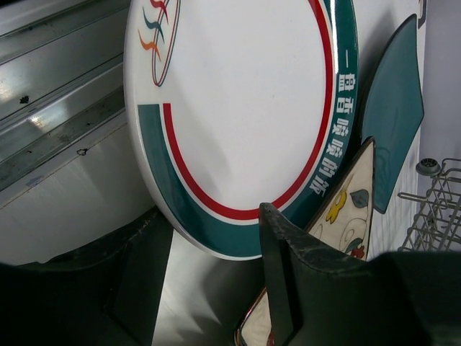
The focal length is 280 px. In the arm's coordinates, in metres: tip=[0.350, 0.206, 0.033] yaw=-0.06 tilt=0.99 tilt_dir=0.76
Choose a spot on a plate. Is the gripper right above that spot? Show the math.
Plate: at (240, 88)
Going straight down, the gripper lands at: (206, 204)
Offset right in the picture ≈ 0.030 m
Offset up in the picture ≈ 0.063 m
Picture right, in the arm's axes = (cos(yaw), sin(yaw)) = (cos(-0.06), sin(-0.06)) = (0.998, -0.060)
Picture up, in the arm's axes = (-sin(yaw), cos(yaw)) = (0.060, 0.998)
Move = offset right * picture right + offset up * picture up = 0.030 * (0.998, -0.060) + 0.063 * (0.060, 0.998) = (0.034, 0.061) m
Goal = tip + move = (0.350, 0.206) + (0.034, 0.061) = (0.384, 0.267) m
Distance to move = sqrt(0.034^2 + 0.061^2) = 0.070 m
Lined up (within 0.02 m)? 0.070 >= 0.02, so no
